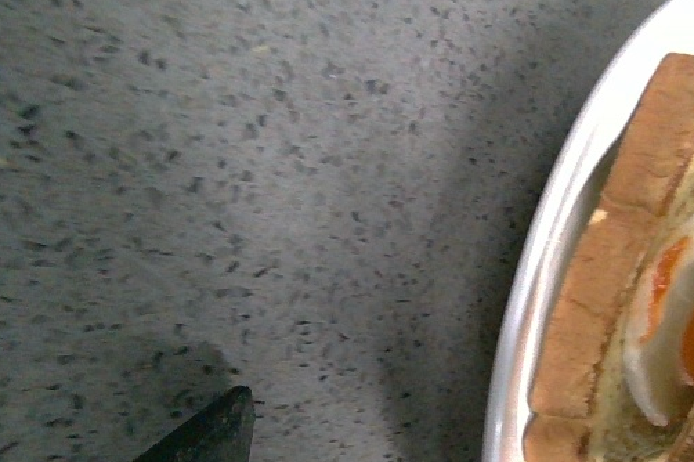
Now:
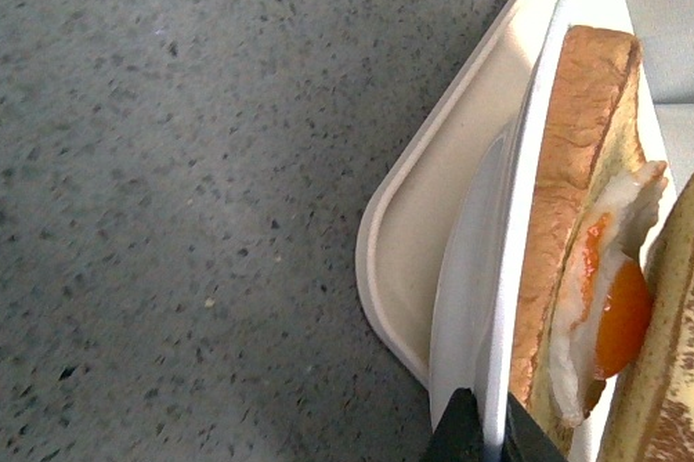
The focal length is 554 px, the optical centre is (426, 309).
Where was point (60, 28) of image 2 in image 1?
out of view
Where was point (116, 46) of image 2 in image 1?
out of view
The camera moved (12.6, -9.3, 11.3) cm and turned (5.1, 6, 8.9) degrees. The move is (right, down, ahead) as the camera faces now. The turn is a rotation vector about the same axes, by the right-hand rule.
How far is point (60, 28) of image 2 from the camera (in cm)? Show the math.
In image 1: out of view, so can't triangulate
Depth by eye ≈ 11.0 cm
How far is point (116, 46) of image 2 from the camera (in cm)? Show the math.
In image 1: out of view, so can't triangulate
Depth by eye ≈ 11.9 cm
